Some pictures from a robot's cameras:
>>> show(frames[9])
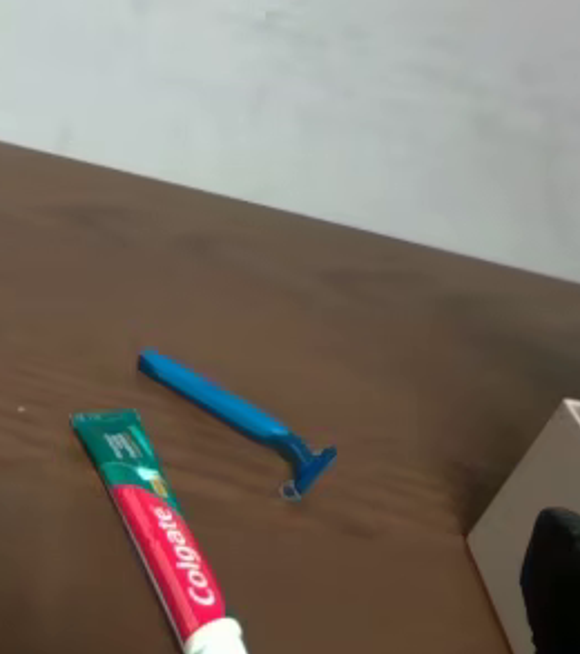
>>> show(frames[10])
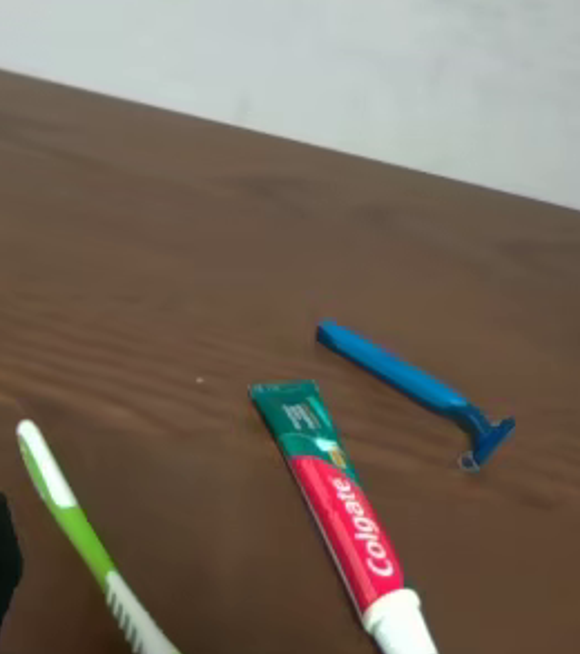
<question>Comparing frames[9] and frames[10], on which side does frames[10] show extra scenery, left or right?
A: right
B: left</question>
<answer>B</answer>
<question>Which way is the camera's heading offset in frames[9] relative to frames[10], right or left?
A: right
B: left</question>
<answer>A</answer>
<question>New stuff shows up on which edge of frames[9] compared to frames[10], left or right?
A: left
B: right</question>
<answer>B</answer>
